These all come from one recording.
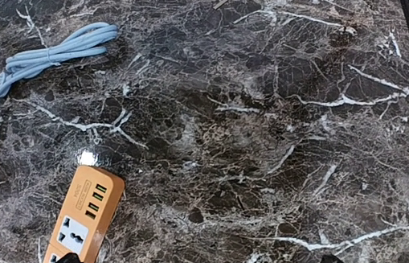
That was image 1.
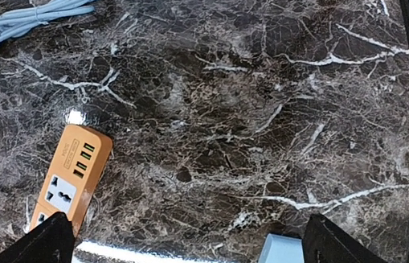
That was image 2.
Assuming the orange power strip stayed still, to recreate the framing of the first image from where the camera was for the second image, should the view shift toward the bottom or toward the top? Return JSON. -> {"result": "toward the top"}
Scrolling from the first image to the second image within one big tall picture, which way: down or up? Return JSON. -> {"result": "down"}
